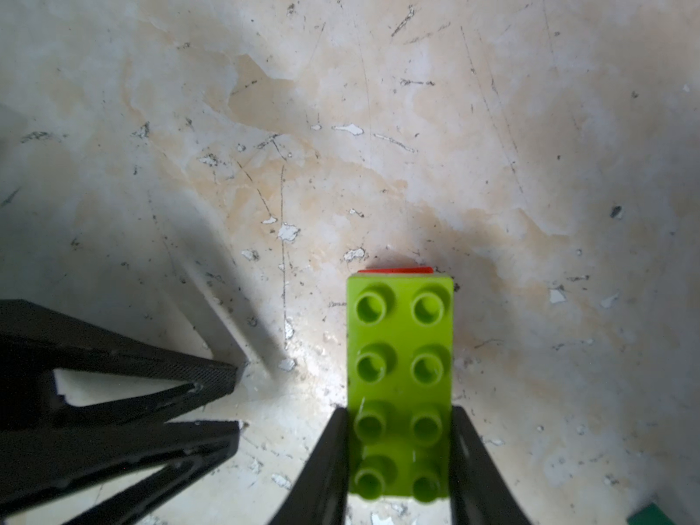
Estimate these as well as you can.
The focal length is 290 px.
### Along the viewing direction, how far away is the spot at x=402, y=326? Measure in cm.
7.9 cm, roughly.

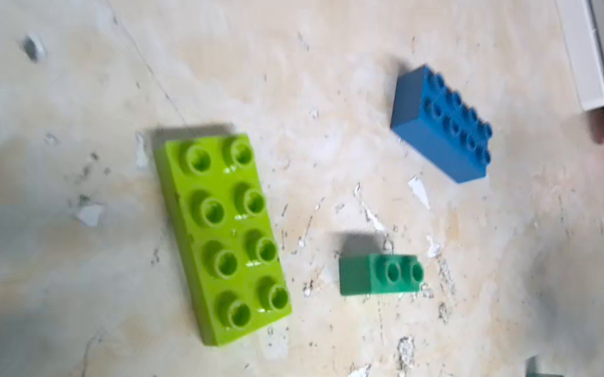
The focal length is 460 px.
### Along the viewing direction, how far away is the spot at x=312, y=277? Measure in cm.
18.9 cm, roughly.

